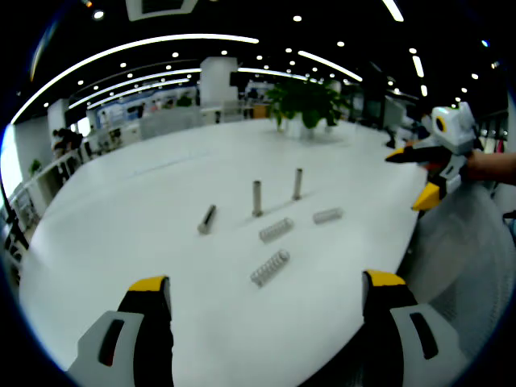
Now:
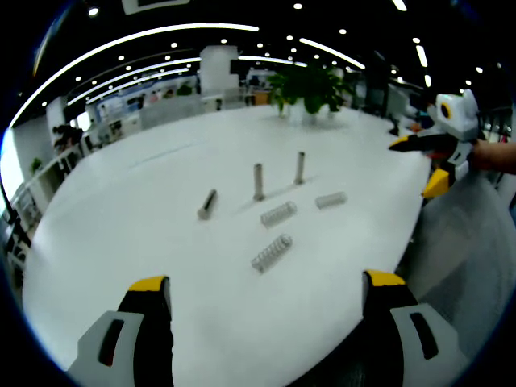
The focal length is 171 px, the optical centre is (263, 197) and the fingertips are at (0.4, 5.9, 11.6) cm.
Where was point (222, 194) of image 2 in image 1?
[221, 209]
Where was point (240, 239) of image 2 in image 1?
[239, 254]
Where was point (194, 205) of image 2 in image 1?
[194, 221]
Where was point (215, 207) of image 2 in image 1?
[214, 222]
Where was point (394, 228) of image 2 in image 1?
[390, 241]
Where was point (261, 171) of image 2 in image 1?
[260, 187]
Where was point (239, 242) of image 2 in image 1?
[238, 257]
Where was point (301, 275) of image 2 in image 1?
[299, 288]
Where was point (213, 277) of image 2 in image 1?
[212, 290]
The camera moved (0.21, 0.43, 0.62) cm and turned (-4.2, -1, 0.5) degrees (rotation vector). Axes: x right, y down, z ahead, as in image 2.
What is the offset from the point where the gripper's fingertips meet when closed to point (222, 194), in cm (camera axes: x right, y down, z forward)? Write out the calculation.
Same point in image 1: (221, 209)
Lens distortion: small
With the camera's turn undone = (221, 209) rotated by (4.2, 1, -0.5) degrees = (224, 197)
Shift in y = 197 - 194 = 3 px, too small to triangulate
Depth by eye: about 28.0 cm
Right of the camera = (x - centre x) * depth / focal length = (222 - 263) * 28.0 / 171 = -6.7 cm
Down from the camera = (y - centre y) * depth / focal length = (194 - 197) * 28.0 / 171 = -0.5 cm
From the fingertips = (right, down, depth) - fingertips = (-6.7, -0.5, 28.0) - (0.4, 5.9, 11.6) = (-7.1, -6.4, 16.4) cm
Between the fingers? no
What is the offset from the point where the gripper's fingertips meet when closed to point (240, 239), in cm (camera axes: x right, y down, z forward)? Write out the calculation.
Same point in image 1: (239, 254)
Lens distortion: small
With the camera's turn undone = (239, 254) rotated by (4.2, 1, -0.5) degrees = (243, 240)
Shift in x = 243 - 240 = 3 px, too small to triangulate
Depth by eye: about 20.6 cm
Right of the camera = (x - centre x) * depth / focal length = (240 - 263) * 20.6 / 171 = -2.8 cm
Down from the camera = (y - centre y) * depth / focal length = (239 - 197) * 20.6 / 171 = 5.1 cm
From the fingertips = (right, down, depth) - fingertips = (-2.8, 5.1, 20.6) - (0.4, 5.9, 11.6) = (-3.2, -0.8, 9.0) cm
Between the fingers? no
